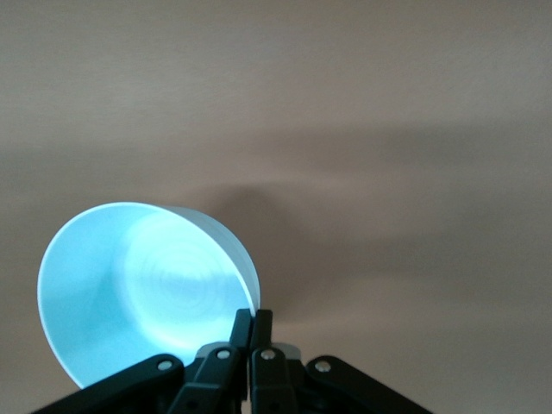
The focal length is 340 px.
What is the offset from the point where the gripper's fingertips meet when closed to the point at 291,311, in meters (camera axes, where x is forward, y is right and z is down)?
(0.112, 0.021, 0.026)

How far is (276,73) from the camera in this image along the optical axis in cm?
22.9

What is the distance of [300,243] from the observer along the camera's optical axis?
259 millimetres

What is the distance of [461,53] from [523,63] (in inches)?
1.70

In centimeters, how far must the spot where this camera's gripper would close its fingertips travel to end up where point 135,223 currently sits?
8.9

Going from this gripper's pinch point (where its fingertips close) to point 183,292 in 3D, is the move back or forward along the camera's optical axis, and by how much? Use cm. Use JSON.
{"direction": "forward", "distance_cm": 3.3}

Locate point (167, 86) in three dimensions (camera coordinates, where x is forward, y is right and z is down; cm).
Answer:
(23.4, -7.8, -8.6)

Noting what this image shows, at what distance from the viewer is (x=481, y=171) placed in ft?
0.795

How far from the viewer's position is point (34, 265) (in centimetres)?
27.5

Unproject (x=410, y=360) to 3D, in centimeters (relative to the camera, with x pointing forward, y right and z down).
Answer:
(28.8, 11.5, 13.3)

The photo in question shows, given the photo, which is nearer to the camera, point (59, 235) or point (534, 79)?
point (59, 235)

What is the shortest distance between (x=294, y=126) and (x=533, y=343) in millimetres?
271

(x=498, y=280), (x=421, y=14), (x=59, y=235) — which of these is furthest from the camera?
(x=498, y=280)

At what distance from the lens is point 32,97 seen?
0.239 meters

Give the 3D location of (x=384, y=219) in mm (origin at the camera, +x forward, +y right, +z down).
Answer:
(253, 80, 8)

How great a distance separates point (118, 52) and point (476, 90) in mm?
249

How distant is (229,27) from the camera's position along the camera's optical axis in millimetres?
222

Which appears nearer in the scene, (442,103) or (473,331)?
(442,103)

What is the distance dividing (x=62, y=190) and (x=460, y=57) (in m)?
0.305

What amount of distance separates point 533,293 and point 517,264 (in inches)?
1.22

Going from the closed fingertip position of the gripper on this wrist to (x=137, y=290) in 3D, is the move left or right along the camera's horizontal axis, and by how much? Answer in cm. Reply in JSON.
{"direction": "left", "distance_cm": 7.3}

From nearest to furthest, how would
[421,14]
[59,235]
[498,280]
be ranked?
[59,235] → [421,14] → [498,280]

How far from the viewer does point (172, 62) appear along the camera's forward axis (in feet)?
0.753

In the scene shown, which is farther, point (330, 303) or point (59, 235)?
point (330, 303)

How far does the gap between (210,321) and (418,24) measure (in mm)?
232

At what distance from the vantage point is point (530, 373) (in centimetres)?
28.7

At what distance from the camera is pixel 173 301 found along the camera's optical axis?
19.8 centimetres
